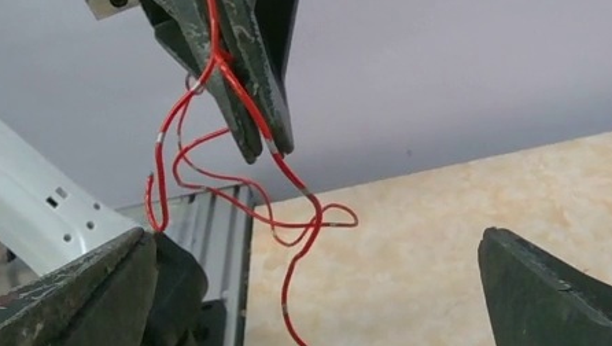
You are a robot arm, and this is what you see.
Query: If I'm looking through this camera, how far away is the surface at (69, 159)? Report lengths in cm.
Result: Roughly 75.7 cm from the viewpoint.
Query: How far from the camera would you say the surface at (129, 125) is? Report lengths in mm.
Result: Somewhere near 732 mm.
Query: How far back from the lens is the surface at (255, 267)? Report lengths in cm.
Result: Estimated at 64.1 cm.
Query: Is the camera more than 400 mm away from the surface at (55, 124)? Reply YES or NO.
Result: YES
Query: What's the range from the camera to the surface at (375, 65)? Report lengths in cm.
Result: Depth: 69.5 cm.
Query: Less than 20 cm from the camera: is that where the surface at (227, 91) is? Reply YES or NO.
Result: YES
